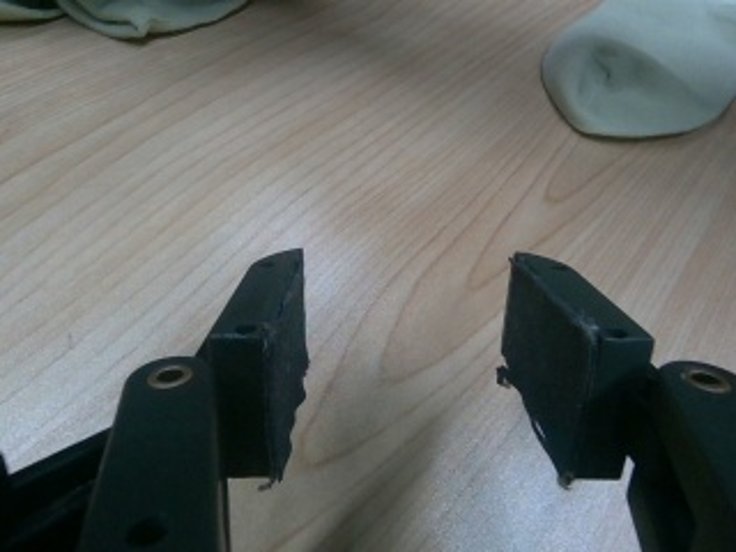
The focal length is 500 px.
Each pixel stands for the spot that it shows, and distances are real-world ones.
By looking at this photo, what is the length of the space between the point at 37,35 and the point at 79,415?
14.9 centimetres

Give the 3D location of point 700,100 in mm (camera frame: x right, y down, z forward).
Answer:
(140, -74, 210)

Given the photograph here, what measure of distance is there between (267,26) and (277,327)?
0.562ft

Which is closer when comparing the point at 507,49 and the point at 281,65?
the point at 281,65

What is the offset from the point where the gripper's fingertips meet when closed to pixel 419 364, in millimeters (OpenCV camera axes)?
(5, 15, 15)

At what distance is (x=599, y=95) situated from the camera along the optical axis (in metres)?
0.199

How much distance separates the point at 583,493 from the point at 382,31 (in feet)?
0.620

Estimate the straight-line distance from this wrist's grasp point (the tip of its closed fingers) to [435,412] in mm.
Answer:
28

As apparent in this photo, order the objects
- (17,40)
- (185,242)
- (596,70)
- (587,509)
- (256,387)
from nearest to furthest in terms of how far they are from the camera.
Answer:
(256,387) < (587,509) < (185,242) < (17,40) < (596,70)

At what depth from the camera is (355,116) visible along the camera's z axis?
179 millimetres

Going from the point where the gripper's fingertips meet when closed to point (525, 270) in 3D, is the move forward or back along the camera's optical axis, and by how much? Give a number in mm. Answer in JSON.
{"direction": "back", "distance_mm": 20}

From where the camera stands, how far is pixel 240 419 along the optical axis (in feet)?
0.244

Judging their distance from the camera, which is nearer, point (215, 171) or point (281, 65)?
point (215, 171)

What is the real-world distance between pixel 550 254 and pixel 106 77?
16.2 cm

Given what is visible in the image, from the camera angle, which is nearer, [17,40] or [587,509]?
[587,509]

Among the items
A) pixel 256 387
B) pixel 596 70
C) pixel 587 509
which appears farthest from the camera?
pixel 596 70

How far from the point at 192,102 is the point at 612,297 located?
0.151 meters

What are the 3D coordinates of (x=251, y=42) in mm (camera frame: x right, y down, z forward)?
(-46, -92, 196)

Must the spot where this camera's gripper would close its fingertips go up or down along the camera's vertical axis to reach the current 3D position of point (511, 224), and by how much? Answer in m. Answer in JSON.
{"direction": "up", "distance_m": 0.024}

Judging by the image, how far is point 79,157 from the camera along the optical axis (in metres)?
0.150

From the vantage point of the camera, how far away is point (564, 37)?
0.228 metres

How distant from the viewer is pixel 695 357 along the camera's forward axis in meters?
0.142

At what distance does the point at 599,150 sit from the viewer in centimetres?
18.9

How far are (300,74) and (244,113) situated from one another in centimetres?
3.1

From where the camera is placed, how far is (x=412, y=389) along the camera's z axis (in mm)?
124

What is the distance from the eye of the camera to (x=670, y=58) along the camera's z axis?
23.0cm

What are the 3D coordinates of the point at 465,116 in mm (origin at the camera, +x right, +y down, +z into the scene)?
(37, -60, 189)
